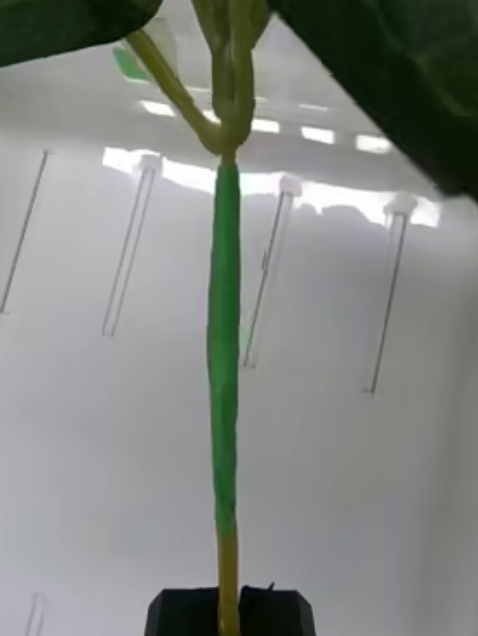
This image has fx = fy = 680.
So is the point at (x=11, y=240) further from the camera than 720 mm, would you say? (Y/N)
N
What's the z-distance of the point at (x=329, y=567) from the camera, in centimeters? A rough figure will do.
26 cm
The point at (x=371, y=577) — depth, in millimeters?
262 mm
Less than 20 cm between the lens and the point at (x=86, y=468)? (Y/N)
N
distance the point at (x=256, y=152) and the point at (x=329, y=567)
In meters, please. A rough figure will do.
0.17 m
